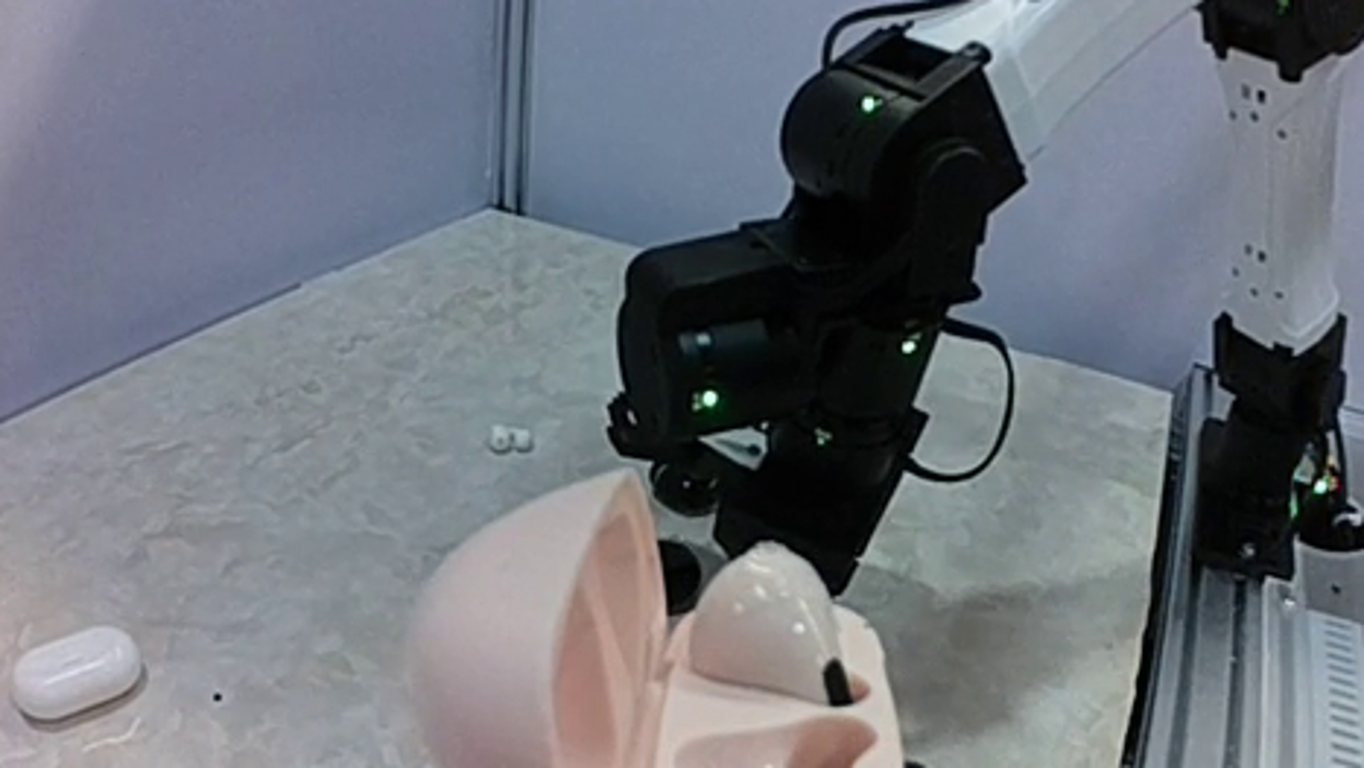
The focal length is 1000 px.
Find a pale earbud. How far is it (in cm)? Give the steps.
Position in the image: (763, 626)
Edge pixels: (699, 602), (835, 632)
Apparent span = √((835 − 699)² + (632 − 602)²) = 139 px
Actual span ≈ 1.2 cm
Depth = focal length × actual span / apparent span = 1000 × 1.2 / 139 = 8.6 cm
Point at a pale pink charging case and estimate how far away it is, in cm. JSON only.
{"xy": [576, 734], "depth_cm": 6.7}
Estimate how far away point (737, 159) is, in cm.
96.2
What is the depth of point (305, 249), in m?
0.820
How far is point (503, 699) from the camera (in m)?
0.064
